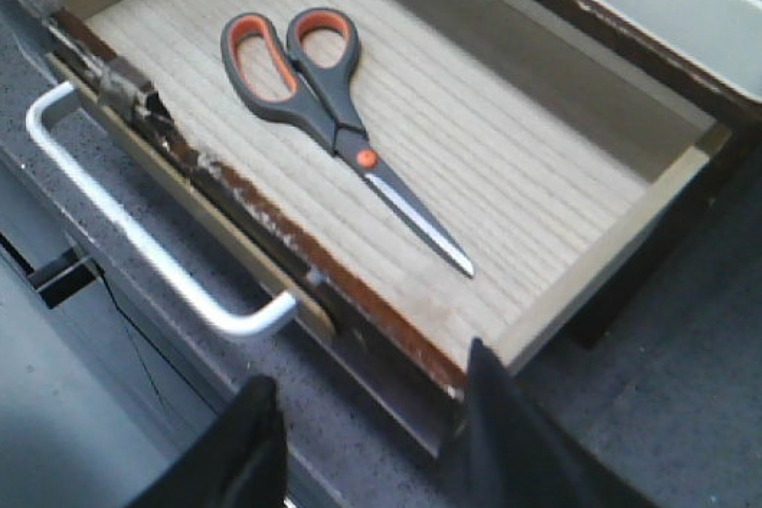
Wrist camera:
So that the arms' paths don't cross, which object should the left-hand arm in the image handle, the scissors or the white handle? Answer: the white handle
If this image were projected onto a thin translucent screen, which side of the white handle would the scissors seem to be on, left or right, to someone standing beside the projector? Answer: right
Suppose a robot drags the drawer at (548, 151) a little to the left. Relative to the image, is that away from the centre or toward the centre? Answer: toward the centre
